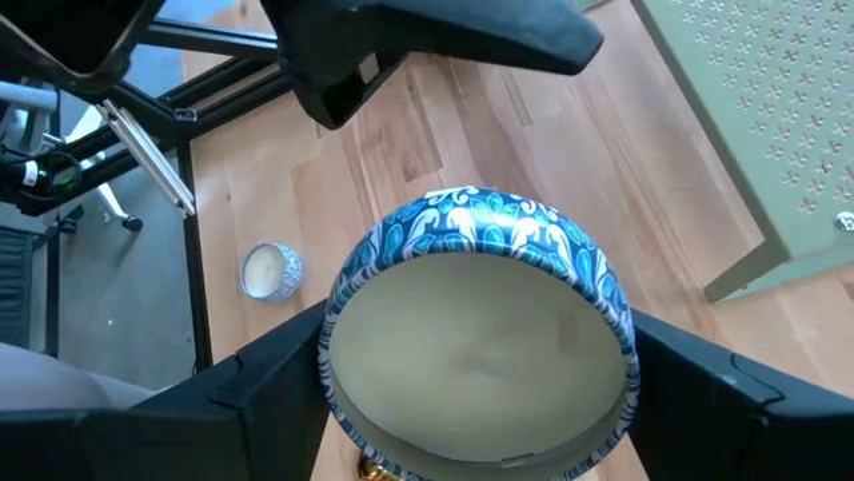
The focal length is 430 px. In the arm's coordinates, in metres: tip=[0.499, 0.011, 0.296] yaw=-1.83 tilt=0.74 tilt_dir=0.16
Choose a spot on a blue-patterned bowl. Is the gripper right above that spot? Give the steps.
Blue-patterned bowl: at (482, 374)
Spot straight below the gripper: (477, 315)
Gap right in the image ≈ 0.004 m
Gap up in the image ≈ -0.014 m
Image right, in the arm's axes = (cos(yaw), sin(yaw)) = (cos(-1.83), sin(-1.83)) = (-0.256, -0.967)
Image up, in the arm's axes = (-sin(yaw), cos(yaw)) = (0.967, -0.256)
Move = gap right × image right + gap up × image up = 0.004 × (-0.256, -0.967) + (-0.014) × (0.967, -0.256) = (-0.015, 0.000) m
Goal = tip + move = (0.499, 0.011) + (-0.015, 0.000) = (0.484, 0.011) m
Length of the move = √((-0.015)² + 0.000²) = 0.015 m
Lined up (within 0.02 m)? 0.015 < 0.02, so yes
